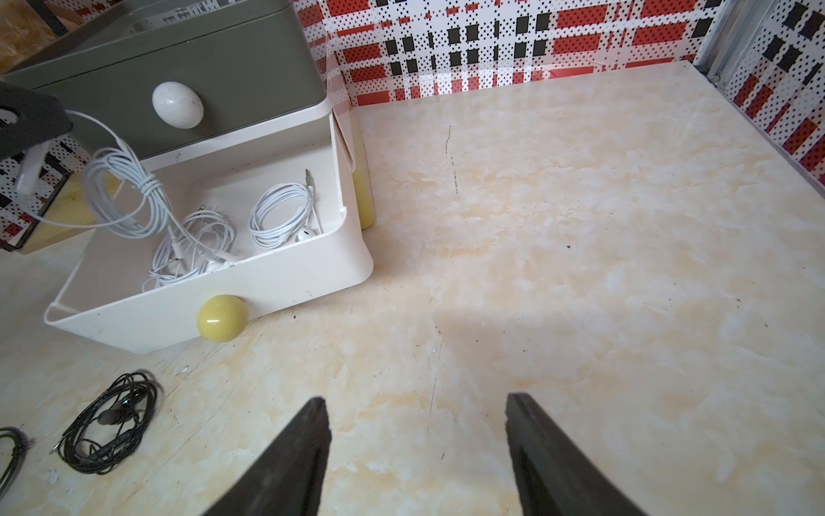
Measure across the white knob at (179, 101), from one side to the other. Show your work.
Real size ≈ 2.8 cm
Opposite edges: (168, 123), (187, 86)
Size in the image = √((187 − 168)² + (123 − 86)²) = 42 px
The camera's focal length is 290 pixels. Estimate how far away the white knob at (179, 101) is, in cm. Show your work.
Distance from the camera = focal length × real size ÷ size in the image = 290 × 2.8 ÷ 42 = 19.3 cm
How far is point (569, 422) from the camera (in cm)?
21.0
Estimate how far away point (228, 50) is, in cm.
20.5
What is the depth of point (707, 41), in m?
0.439
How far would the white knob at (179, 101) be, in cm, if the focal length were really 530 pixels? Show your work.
Distance from the camera = focal length × real size ÷ size in the image = 530 × 2.8 ÷ 42 = 35.3 cm
